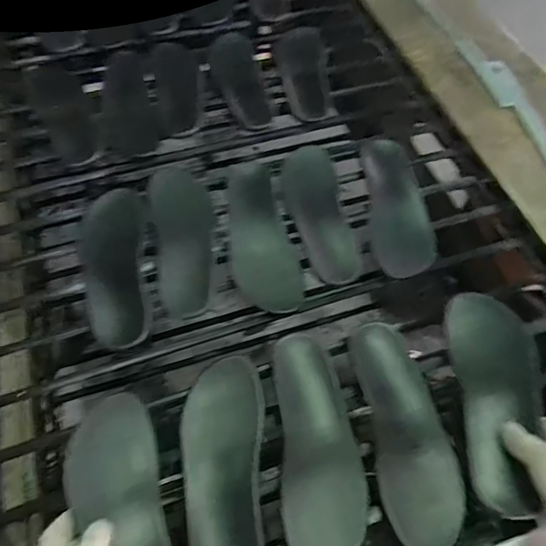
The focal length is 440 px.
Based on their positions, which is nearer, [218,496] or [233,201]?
[218,496]

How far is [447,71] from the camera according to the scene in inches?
31.58

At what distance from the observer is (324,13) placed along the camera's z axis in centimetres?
98.8

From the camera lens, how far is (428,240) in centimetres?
63.2

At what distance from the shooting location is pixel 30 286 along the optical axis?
2.850 feet

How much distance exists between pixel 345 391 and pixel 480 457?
0.522 ft

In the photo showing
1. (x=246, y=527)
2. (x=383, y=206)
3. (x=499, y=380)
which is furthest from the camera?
(x=383, y=206)

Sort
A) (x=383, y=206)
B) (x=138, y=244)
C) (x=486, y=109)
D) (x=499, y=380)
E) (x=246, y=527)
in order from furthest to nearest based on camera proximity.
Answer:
(x=486, y=109), (x=383, y=206), (x=138, y=244), (x=499, y=380), (x=246, y=527)

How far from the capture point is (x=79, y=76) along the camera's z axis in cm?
81.7

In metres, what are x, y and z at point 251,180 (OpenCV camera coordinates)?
(-0.032, -0.139, 0.664)

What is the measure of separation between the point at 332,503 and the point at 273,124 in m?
0.600

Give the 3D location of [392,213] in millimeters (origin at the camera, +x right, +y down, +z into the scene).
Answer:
(181, -91, 665)

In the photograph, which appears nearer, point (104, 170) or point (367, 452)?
point (367, 452)

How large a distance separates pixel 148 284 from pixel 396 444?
36.6 centimetres

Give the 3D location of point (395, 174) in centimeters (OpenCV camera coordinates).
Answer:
(19.0, -15.3, 68.7)

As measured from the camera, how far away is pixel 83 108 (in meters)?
0.768

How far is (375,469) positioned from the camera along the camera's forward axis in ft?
1.658

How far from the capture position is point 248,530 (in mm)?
452

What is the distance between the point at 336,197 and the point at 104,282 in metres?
0.361

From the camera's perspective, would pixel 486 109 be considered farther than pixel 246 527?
Yes

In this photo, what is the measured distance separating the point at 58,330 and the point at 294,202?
21.28 inches

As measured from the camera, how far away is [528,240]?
66.3cm

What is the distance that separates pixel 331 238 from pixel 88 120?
18.46 inches
